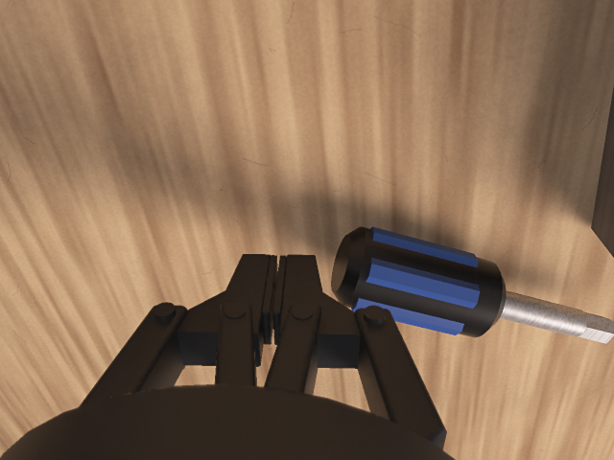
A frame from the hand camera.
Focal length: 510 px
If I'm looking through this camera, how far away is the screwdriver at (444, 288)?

5.1 inches

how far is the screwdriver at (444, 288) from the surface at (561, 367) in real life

3.1 inches

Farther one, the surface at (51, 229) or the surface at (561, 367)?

the surface at (561, 367)

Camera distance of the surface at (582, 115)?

4.9 inches

